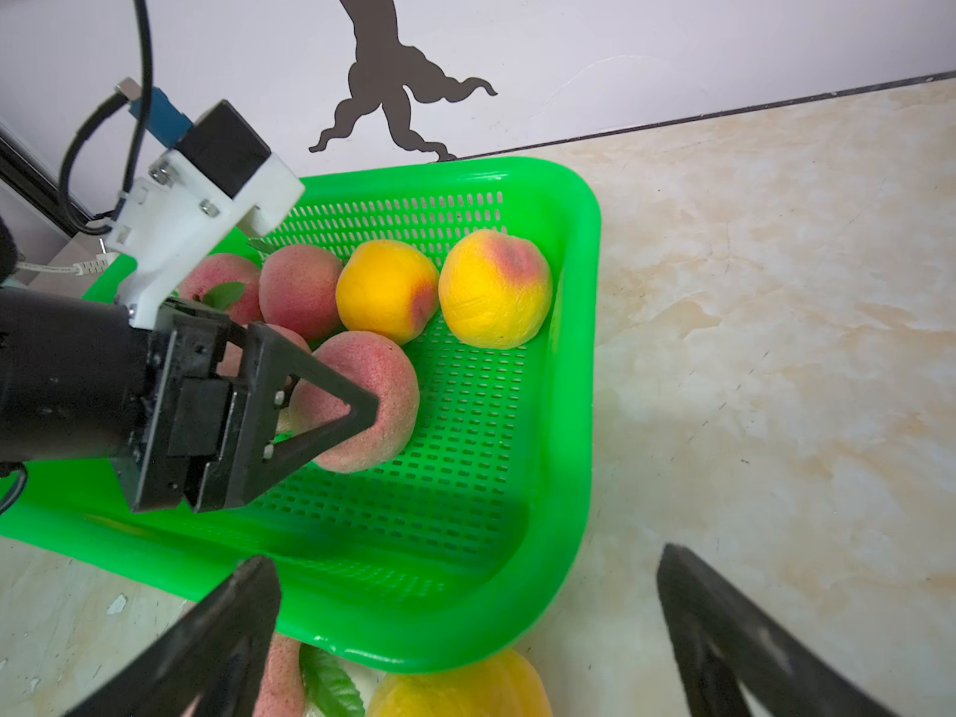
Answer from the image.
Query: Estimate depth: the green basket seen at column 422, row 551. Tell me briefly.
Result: Roughly 239 mm.
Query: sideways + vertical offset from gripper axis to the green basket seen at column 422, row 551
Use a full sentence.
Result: The gripper should go 28 mm to the left and 121 mm down.
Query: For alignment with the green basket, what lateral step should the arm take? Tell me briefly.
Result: Close to 28 mm to the left.
